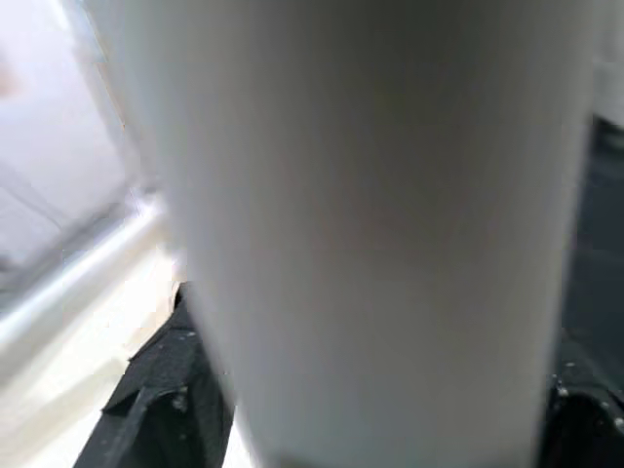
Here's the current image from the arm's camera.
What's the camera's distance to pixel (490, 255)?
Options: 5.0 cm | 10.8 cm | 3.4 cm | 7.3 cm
5.0 cm

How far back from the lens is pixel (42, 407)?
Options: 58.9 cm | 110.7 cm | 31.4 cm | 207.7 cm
31.4 cm

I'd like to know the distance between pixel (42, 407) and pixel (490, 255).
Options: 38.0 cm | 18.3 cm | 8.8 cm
38.0 cm

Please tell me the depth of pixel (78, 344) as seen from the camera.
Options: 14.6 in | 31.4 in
14.6 in

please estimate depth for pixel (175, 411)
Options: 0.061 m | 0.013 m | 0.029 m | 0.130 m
0.061 m

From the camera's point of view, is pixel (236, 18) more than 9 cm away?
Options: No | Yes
No

